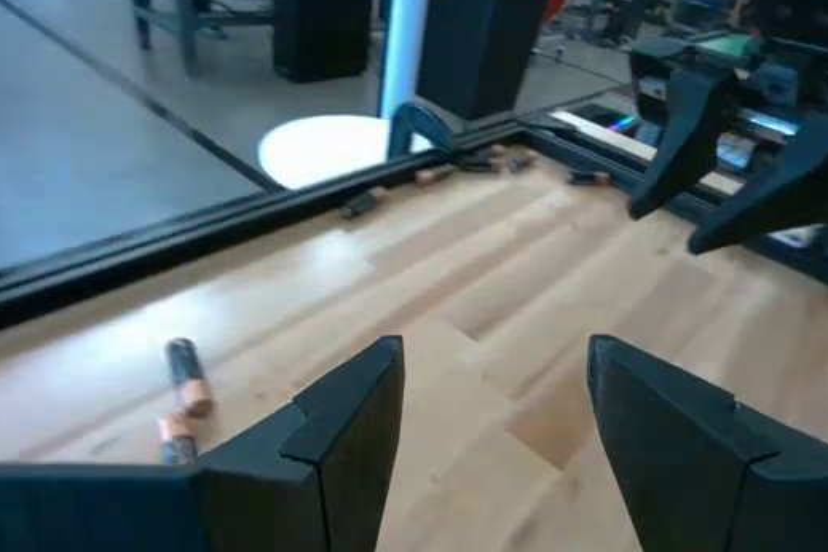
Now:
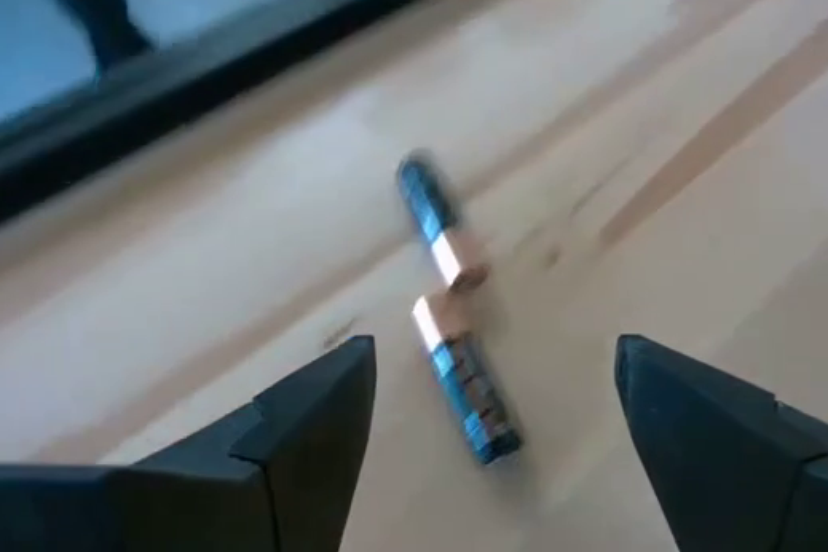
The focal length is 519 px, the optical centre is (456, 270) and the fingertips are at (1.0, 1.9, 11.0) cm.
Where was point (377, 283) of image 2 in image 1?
[139, 415]
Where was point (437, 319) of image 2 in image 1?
[173, 425]
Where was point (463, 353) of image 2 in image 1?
[187, 446]
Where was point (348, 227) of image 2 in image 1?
[126, 382]
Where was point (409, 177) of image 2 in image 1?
[170, 352]
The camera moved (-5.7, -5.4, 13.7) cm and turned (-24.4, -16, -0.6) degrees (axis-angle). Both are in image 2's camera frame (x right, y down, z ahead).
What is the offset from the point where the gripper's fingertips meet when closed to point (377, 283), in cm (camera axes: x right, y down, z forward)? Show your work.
Match in image 1: (139, 415)
Lens distortion: small
Corrected for the turn = (139, 415) rotated by (24.4, 16, 0.6) degrees = (319, 183)
Parallax in y = 183 - 283 = -100 px
Pixels from centre = 183 - 270 = -87 px
Depth = (focal length × move down - pixels from centre × move ahead) / parallax = (519 × (-5.4) - (-87) × 13.7) / (-100) = (-2802.6 - (-1191.9)) / (-100) = -1610.7 / (-100) = 16.1 cm
Right of the camera = (x - centre x) × depth / focal length = (377 - 456) × 16.1 / 519 = -2.5 cm
Down from the camera = (y - centre y) × depth / focal length = (283 - 270) × 16.1 / 519 = 0.4 cm
Offset = (right, down, depth) - fingertips = (-2.5, 0.4, 16.1) - (1.0, 1.9, 11.0) = (-3.5, -1.5, 5.1) cm
Would closing now pinch that exact spot? no
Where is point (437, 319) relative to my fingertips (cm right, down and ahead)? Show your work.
Match in image 1: (173, 425)
Lens distortion: small
Corrected for the turn = (173, 425) rotated by (24.4, 16, 0.6) degrees = (346, 192)
Parallax in y = 192 - 319 = -127 px
Pixels from centre = 192 - 270 = -78 px
Depth = (focal length × move down - pixels from centre × move ahead) / parallax = (519 × (-5.4) - (-78) × 13.7) / (-127) = (-2802.6 - (-1068.6)) / (-127) = -1734 / (-127) = 13.7 cm
Right of the camera = (x - centre x) × depth / focal length = (437 - 456) × 13.7 / 519 = -0.5 cm
Down from the camera = (y - centre y) × depth / focal length = (319 - 270) × 13.7 / 519 = 1.3 cm
Offset = (right, down, depth) - fingertips = (-0.5, 1.3, 13.7) - (1.0, 1.9, 11.0) = (-1.5, -0.6, 2.7) cm
Would closing now pinch that exact spot? no
